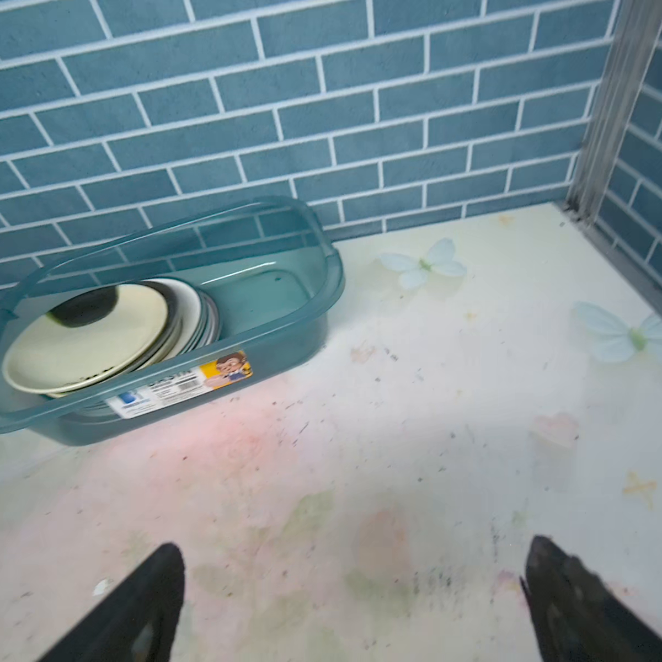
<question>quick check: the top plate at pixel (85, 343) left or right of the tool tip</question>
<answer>Hmm, left.</answer>
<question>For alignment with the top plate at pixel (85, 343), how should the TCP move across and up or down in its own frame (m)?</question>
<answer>You'd move 0.284 m left and 0.094 m down.</answer>
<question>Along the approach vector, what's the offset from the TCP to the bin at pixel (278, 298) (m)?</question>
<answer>Approximately 0.400 m.</answer>
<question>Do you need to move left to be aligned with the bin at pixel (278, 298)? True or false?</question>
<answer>True.</answer>
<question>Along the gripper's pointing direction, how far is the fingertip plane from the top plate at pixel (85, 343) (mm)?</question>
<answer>About 297 mm.</answer>
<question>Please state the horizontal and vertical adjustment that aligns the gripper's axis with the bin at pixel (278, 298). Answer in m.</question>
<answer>You'd move 0.089 m left and 0.084 m down.</answer>
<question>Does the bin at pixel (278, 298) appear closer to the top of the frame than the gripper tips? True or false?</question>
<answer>True.</answer>
